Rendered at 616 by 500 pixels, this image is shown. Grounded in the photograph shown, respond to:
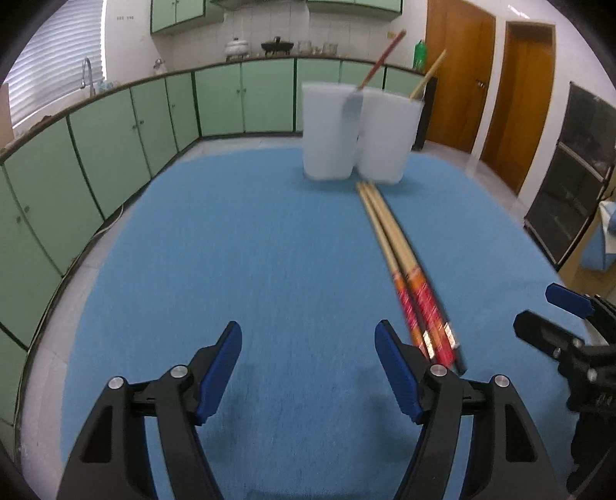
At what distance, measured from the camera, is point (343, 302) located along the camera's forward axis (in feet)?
0.558

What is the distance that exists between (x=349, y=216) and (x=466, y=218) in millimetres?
167

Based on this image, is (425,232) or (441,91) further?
(441,91)

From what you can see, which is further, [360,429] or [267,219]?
[267,219]

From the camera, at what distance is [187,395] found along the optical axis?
0.063 metres

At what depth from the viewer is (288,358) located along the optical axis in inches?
5.50

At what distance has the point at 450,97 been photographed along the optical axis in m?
1.773

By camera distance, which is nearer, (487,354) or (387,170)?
(487,354)

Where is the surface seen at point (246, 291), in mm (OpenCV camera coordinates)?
(-46, 23, 174)

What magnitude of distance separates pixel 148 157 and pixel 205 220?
5.032ft

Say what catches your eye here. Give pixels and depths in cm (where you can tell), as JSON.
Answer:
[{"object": "white two-compartment holder", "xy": [354, 131], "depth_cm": 24.9}, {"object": "red-handled utensil", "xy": [381, 59]}, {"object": "blue mat", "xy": [270, 250], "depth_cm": 20.4}]

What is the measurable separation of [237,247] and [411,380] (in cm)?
17.7

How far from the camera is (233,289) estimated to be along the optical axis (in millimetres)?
175

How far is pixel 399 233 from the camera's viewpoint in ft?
0.714

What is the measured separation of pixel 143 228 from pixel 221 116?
2.105m

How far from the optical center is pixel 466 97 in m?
1.710

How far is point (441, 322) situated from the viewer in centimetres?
15.1

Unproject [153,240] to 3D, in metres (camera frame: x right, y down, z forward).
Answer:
(-0.162, -0.021, 0.209)
